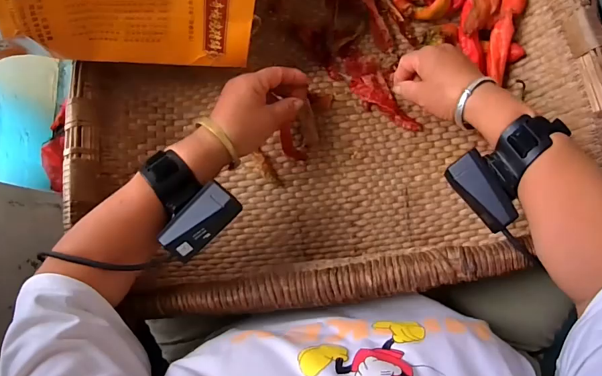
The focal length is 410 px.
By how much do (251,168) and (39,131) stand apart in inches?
26.87

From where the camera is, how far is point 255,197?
46.9 cm

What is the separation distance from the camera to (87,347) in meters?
0.25

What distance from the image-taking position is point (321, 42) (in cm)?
45.9

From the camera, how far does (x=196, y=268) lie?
449 millimetres

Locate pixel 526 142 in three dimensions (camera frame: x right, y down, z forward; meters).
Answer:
(0.176, -0.029, 0.285)

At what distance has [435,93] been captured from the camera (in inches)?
13.49

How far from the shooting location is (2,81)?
71.2 cm

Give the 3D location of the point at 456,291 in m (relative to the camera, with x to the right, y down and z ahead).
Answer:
(0.158, 0.110, 0.393)

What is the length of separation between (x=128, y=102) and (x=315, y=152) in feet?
0.75

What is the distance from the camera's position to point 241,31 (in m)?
0.36

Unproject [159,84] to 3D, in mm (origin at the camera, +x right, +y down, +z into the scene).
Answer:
(-177, -126, 482)

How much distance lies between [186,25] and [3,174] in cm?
63.9

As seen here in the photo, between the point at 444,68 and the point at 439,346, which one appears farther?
the point at 444,68

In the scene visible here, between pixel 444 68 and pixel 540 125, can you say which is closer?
pixel 540 125

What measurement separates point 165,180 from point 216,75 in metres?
0.21

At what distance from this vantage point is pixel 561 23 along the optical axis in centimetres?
35.3

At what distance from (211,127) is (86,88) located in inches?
7.21

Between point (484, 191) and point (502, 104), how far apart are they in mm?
71

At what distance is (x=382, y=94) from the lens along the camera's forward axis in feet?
1.43
